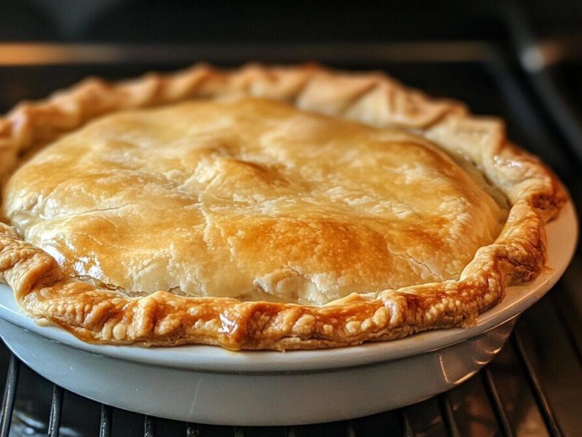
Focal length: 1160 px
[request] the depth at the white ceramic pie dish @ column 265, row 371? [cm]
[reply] It's 44.2 centimetres away.
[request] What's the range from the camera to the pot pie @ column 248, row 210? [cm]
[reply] Roughly 50.7 centimetres from the viewpoint.
